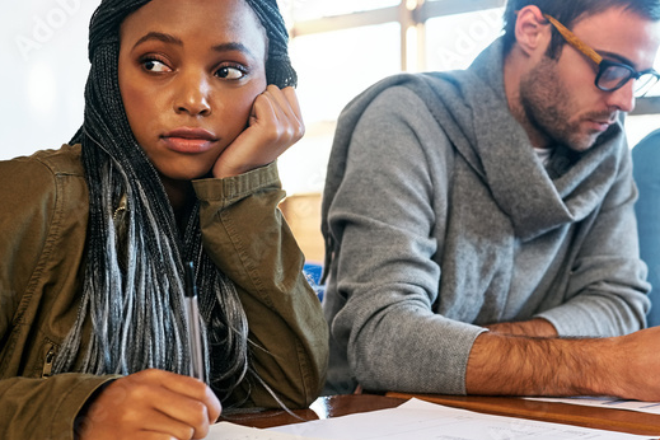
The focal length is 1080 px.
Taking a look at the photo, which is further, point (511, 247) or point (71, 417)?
point (511, 247)

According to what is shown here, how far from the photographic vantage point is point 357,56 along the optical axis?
7843mm

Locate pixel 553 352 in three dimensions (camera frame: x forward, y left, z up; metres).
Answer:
(1.35, -0.28, -0.17)

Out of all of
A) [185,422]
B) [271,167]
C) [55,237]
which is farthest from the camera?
[271,167]

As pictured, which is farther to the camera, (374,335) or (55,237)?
(374,335)

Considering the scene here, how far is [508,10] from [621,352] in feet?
2.65

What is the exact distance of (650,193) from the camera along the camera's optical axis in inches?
81.1

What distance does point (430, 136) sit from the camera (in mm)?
1710

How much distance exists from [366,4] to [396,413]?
268 inches

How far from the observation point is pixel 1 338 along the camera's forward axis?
3.78 ft

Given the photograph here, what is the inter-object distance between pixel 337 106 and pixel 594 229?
6.21 m

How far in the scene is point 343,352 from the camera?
5.34 ft

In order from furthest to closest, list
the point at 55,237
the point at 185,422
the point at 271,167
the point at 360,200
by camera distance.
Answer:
the point at 360,200 > the point at 271,167 > the point at 55,237 > the point at 185,422

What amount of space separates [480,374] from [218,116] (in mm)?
449

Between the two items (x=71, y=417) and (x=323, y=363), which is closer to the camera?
(x=71, y=417)

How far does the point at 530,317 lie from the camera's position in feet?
5.89

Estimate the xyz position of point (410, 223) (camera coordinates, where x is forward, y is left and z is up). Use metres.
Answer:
(1.60, -0.12, 0.00)

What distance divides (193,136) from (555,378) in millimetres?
532

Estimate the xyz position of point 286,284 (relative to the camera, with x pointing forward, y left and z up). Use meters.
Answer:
(1.34, 0.05, -0.08)

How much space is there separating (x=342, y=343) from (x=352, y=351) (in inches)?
4.9

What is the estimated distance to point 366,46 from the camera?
7.78 metres

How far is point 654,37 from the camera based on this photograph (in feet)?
5.75

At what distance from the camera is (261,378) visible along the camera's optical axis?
4.38 ft
